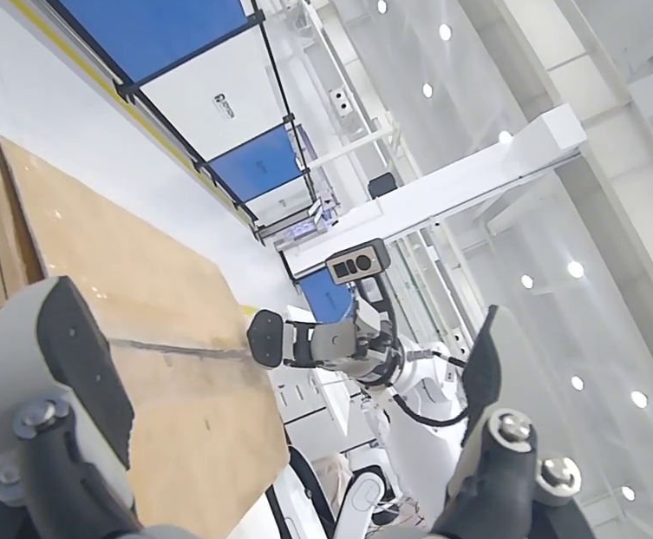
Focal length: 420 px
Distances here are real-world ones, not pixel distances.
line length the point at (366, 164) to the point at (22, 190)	8.67 metres.
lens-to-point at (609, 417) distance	7.29 metres.
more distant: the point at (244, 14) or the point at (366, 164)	The point at (366, 164).
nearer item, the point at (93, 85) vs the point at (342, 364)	The point at (342, 364).
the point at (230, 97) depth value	3.48 metres.
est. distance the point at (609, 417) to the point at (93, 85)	8.77 metres.
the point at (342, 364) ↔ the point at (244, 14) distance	3.00 metres.
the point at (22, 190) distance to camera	0.19 metres.
